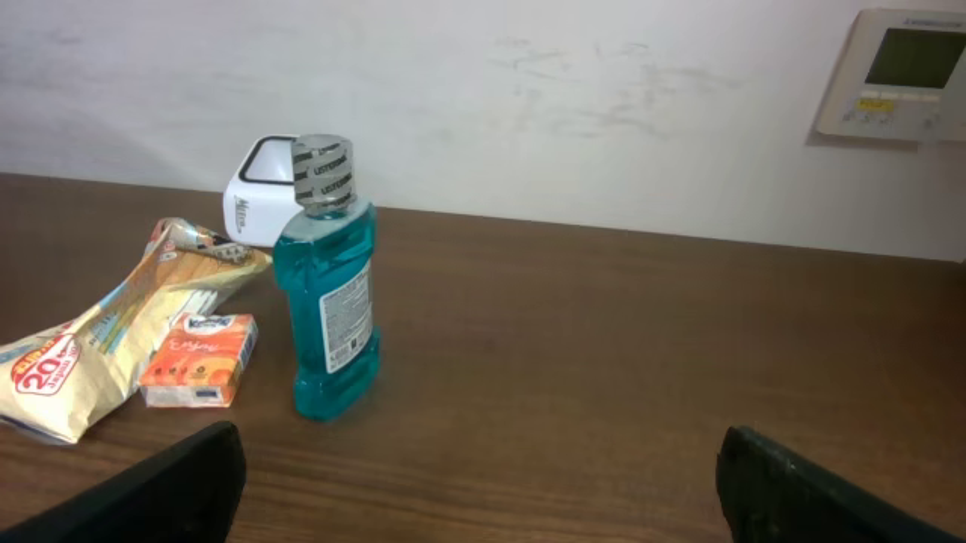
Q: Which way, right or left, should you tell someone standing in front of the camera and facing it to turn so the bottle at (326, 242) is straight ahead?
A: Right
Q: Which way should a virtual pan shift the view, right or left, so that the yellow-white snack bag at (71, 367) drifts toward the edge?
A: Right
